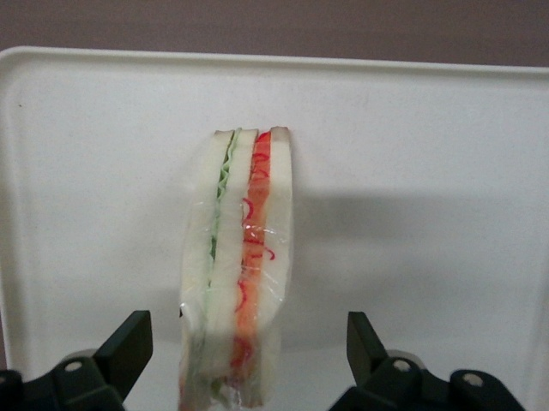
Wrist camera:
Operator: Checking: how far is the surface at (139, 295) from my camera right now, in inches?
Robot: About 9.0 in.
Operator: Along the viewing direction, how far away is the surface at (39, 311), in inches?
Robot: Roughly 9.0 in.
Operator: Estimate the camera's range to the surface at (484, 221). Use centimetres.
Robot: 21.8 cm, roughly.
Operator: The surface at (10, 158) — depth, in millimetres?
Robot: Close to 210 mm.
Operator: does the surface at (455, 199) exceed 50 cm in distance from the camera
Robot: No.
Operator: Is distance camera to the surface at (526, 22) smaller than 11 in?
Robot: Yes.
